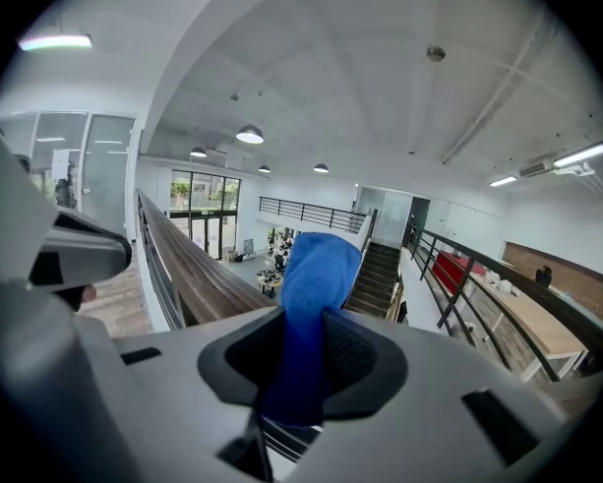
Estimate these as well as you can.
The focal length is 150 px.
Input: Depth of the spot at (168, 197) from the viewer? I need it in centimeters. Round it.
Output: 464 cm.
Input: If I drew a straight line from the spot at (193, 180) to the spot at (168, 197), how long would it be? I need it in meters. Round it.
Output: 1.37 m.
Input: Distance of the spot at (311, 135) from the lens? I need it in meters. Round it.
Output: 4.54 m.
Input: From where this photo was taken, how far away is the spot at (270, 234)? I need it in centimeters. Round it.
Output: 1016 cm.
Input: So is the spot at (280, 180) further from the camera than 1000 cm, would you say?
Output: No.
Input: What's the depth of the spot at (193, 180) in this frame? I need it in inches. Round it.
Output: 216 in.
